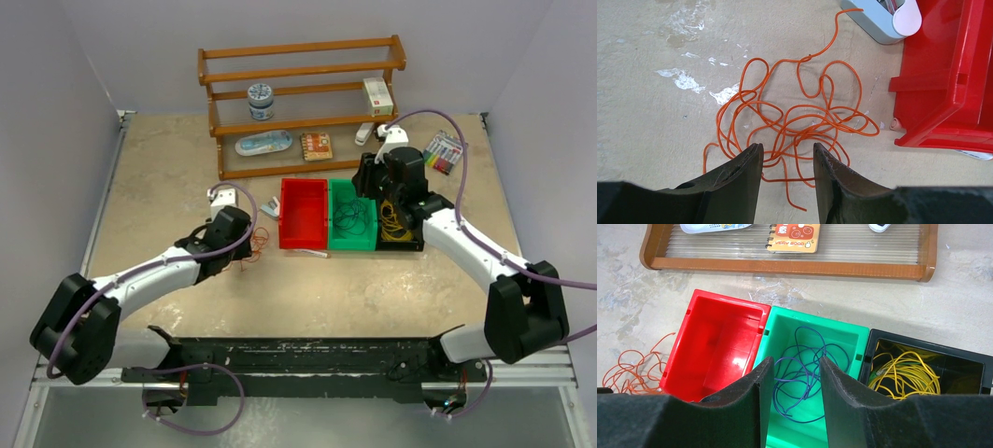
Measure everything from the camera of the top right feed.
Teleop check — nudging the hand 30 millimeters forward, would it still be short of the red bin located at 952,83? (Y/N) -> N
Does the end effector have to travel left to line up with the red bin located at 952,83? (Y/N) -> N
